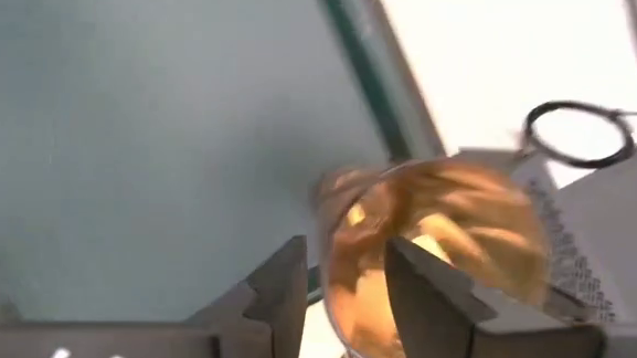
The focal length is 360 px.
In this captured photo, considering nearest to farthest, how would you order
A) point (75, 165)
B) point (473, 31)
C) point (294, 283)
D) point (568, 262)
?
point (294, 283)
point (75, 165)
point (473, 31)
point (568, 262)

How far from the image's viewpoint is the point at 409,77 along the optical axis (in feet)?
0.90

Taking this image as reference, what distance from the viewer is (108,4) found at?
0.836ft

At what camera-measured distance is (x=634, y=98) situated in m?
0.32

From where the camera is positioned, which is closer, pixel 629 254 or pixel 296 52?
pixel 296 52

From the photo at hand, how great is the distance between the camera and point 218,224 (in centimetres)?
28.4

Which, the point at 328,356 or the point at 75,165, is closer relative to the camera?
the point at 75,165

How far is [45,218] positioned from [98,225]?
39 mm

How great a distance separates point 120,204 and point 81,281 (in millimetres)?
69

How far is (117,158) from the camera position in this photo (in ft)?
0.88

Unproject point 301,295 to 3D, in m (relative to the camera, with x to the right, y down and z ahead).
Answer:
(-0.004, 0.029, 0.089)

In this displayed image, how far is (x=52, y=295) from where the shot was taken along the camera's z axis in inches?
10.61

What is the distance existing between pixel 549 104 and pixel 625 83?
73 millimetres

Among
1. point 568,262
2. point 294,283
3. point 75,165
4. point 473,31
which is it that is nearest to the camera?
point 294,283

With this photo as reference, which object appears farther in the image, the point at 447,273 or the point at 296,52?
the point at 296,52

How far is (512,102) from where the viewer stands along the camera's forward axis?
308 mm

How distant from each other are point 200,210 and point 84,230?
89mm

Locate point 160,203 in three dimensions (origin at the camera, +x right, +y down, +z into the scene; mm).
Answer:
(-124, 20, 276)

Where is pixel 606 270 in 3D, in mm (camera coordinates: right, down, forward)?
(266, 84, 332)

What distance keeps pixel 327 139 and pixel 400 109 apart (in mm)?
61

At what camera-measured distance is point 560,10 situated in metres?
0.31

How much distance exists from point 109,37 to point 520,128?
1.101 ft

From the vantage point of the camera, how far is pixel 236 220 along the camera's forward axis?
0.938 ft
